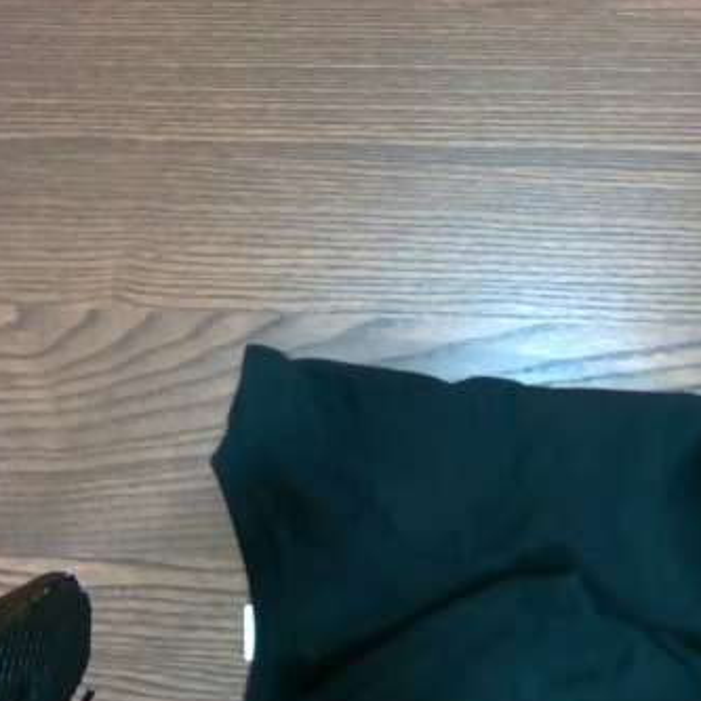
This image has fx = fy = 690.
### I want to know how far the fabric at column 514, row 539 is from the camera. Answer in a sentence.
The distance from the camera to the fabric at column 514, row 539 comes out to 31.8 cm.

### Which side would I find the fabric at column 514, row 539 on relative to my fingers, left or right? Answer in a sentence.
To bring the tool in line with the fabric at column 514, row 539, nudge it right.

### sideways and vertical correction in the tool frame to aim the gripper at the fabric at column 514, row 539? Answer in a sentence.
The in-plane displacement from the gripper axis to the fabric at column 514, row 539 amounts to 4.5 cm right and 13.8 cm down.

